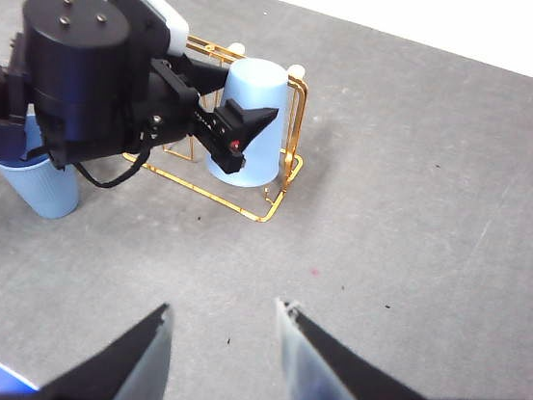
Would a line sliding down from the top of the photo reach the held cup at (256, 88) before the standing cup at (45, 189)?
yes

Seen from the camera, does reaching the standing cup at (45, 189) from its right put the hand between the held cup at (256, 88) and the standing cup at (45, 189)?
yes

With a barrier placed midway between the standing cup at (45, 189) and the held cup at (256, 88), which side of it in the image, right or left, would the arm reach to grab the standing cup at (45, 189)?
left

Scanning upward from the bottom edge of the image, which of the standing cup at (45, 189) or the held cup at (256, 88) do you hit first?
the standing cup

